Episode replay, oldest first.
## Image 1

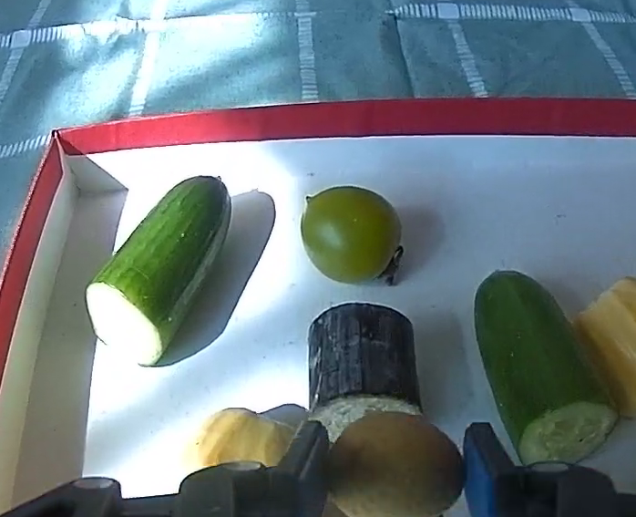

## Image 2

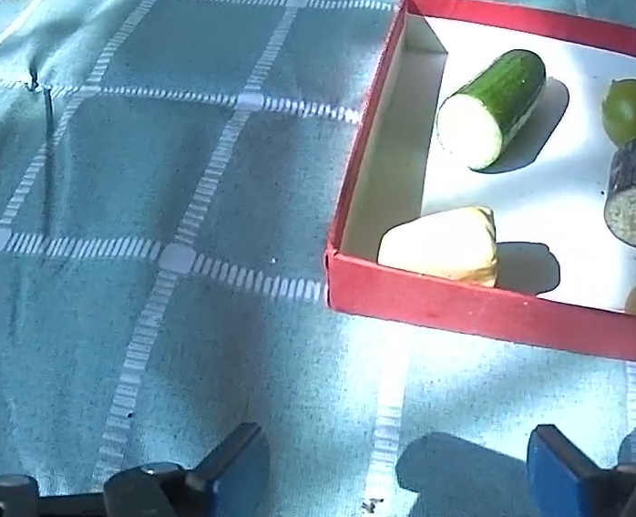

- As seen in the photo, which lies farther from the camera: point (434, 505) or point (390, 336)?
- point (390, 336)
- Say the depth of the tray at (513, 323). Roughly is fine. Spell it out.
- twenty-three centimetres
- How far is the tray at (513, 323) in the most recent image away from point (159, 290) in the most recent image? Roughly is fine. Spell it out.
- thirteen centimetres
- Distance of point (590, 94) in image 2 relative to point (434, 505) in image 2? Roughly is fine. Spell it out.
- twenty-three centimetres
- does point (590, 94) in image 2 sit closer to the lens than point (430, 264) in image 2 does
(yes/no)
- no
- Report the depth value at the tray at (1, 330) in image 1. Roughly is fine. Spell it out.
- twenty-one centimetres
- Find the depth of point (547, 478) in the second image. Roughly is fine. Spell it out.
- twelve centimetres
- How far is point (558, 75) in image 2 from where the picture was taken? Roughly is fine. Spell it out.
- thirty-four centimetres
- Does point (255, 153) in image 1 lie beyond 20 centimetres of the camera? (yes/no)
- yes
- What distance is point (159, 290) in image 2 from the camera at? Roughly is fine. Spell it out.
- twenty-five centimetres
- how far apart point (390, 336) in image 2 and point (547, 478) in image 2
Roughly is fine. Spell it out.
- thirteen centimetres
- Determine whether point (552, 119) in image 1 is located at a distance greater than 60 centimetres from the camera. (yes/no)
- no
